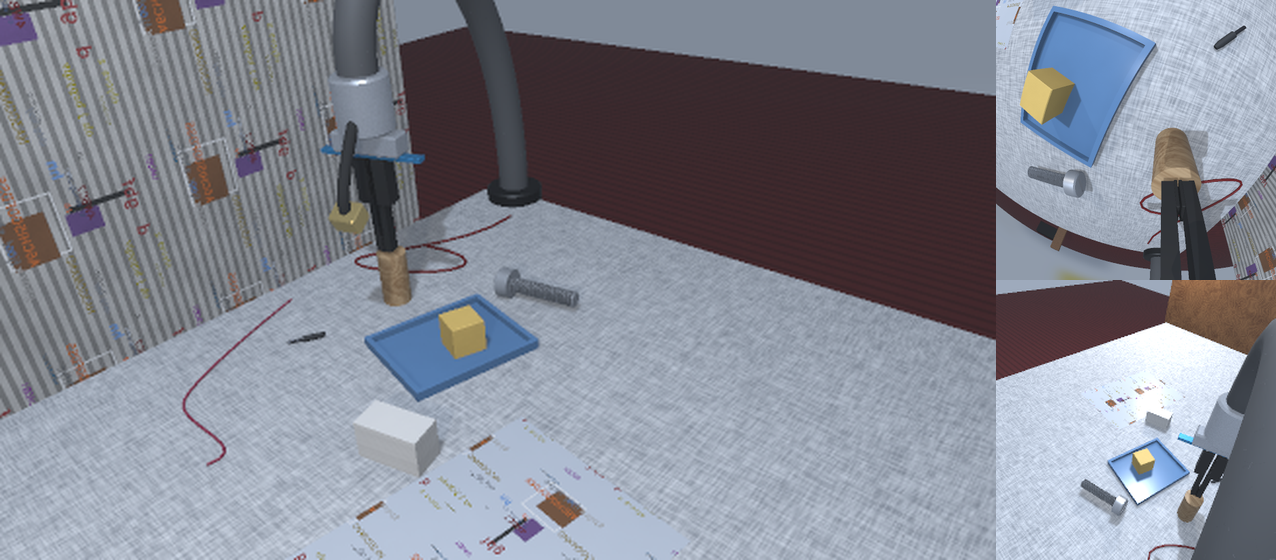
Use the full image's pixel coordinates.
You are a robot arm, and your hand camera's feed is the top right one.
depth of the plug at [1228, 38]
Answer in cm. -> Approximately 9.1 cm.
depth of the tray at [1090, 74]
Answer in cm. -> Approximately 13.6 cm.
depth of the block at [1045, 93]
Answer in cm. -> Approximately 11.0 cm.
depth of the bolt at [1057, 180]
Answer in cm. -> Approximately 18.5 cm.
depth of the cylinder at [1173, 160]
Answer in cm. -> Approximately 9.8 cm.
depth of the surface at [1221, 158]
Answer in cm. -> Approximately 15.6 cm.
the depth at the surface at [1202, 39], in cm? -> Approximately 10.4 cm.
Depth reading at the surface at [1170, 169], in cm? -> Approximately 9.1 cm.
